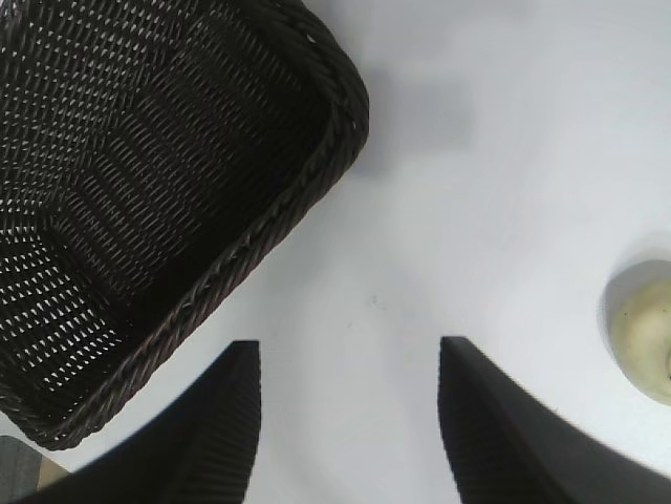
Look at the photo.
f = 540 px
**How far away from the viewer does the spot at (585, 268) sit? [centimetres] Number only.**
28.2

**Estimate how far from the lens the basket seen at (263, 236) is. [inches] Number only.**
10.1

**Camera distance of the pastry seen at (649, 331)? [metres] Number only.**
0.248

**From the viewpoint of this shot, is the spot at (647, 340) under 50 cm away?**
yep

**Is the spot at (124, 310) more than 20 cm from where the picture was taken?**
yep

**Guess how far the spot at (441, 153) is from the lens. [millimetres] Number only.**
302

